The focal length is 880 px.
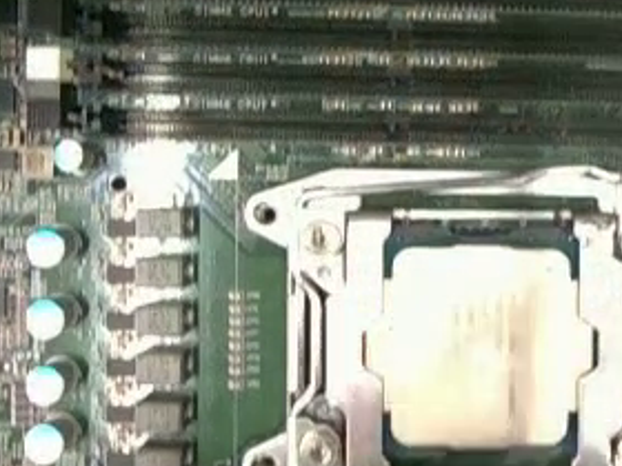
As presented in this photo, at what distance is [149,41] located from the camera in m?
0.200

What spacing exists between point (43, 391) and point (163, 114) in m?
0.064

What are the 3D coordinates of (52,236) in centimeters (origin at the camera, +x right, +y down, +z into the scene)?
(-5.4, 0.1, 19.7)

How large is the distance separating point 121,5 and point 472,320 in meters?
0.103

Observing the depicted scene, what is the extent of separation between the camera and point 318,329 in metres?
0.196

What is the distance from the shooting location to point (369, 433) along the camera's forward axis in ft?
0.634

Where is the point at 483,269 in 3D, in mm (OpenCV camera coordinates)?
(37, 8, 189)

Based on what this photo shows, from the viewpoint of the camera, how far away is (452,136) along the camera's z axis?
0.640ft

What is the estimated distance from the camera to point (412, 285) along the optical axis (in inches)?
7.50

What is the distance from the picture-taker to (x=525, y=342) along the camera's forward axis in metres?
0.188

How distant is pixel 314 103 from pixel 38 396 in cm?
8.6

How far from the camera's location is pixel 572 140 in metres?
0.193

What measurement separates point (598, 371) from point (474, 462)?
35mm

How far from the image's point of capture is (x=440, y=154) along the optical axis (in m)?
0.196

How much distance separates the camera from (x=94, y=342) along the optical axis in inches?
8.11

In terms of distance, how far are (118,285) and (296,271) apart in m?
0.040

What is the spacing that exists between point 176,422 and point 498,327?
0.238ft

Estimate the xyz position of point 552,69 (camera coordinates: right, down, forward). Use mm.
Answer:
(54, -37, 192)
